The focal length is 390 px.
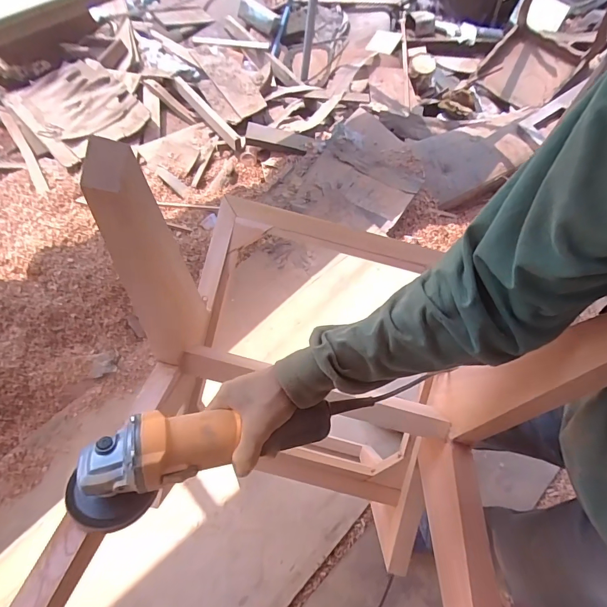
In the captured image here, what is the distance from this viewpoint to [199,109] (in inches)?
73.64

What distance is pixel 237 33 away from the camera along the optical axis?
6.951ft

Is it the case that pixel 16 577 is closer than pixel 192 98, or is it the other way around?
pixel 16 577

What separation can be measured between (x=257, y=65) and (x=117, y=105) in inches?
32.57

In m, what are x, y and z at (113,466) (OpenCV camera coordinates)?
(-0.186, 0.159, 0.379)

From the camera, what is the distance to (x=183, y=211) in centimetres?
157.6

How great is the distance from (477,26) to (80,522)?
2.87 meters

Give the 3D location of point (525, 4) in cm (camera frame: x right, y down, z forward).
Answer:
(118.2, -159.4, 207.2)

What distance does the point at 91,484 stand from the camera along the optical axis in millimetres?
372

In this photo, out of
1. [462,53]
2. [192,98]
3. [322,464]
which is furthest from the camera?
[462,53]

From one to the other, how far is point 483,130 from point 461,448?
1.86 meters

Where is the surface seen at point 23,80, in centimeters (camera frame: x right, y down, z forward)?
(-128.1, -102.2, 177.8)

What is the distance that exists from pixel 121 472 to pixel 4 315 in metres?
1.10

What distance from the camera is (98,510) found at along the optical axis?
0.40 meters

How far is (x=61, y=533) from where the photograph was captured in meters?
0.39

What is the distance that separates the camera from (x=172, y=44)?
1.95 m

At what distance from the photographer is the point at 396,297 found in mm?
412

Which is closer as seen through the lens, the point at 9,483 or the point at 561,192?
the point at 561,192

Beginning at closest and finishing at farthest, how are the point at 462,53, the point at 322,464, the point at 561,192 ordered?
the point at 561,192, the point at 322,464, the point at 462,53

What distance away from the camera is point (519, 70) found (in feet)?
7.16

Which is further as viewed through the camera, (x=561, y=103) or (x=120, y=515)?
(x=561, y=103)

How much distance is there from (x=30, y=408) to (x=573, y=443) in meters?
1.26

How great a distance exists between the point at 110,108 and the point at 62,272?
92.0 centimetres
